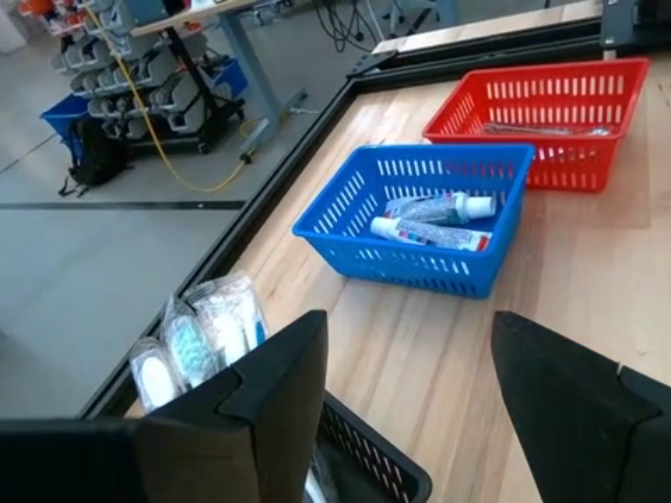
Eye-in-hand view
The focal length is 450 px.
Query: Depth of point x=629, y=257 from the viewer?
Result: Depth: 27.9 cm.
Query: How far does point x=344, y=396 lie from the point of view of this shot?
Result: 28.7 cm or so.
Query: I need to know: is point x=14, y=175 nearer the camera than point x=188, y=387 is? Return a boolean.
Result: false
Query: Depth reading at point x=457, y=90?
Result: Point x=457, y=90 sits about 40.1 cm away.
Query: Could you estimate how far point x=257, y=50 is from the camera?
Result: Estimated at 438.4 cm.
